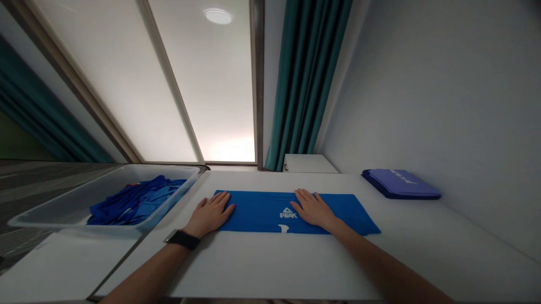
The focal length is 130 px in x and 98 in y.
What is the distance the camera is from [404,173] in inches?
22.65

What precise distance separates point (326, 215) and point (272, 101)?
119.6 cm

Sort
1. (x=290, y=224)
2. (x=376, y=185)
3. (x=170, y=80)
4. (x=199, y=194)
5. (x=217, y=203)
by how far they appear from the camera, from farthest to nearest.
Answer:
(x=170, y=80)
(x=376, y=185)
(x=199, y=194)
(x=217, y=203)
(x=290, y=224)

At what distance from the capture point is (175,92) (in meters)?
1.289

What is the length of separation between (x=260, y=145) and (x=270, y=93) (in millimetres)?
716

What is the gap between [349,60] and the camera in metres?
1.053

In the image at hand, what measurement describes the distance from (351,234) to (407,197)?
36.7 cm

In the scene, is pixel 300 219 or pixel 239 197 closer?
pixel 300 219

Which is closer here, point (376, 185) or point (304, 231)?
point (304, 231)

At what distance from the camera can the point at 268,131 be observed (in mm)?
1421

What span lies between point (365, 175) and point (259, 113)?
114.9cm

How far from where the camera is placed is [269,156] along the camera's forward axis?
1.607 meters

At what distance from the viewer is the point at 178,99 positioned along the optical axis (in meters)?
1.351

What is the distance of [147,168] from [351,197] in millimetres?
833

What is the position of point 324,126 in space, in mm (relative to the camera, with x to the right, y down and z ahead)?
(612, -408, 1487)

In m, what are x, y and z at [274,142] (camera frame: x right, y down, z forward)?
(0.048, -0.163, 1.442)

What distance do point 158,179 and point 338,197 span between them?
0.693m

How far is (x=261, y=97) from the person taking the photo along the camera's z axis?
1239 mm

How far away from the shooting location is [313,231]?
338mm

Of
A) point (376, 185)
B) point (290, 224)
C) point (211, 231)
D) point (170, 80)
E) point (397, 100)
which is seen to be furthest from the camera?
point (170, 80)

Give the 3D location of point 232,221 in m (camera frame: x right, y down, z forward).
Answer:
(-0.102, 0.243, 0.358)

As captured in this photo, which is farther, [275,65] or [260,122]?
[260,122]

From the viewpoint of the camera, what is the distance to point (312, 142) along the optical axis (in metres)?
1.378
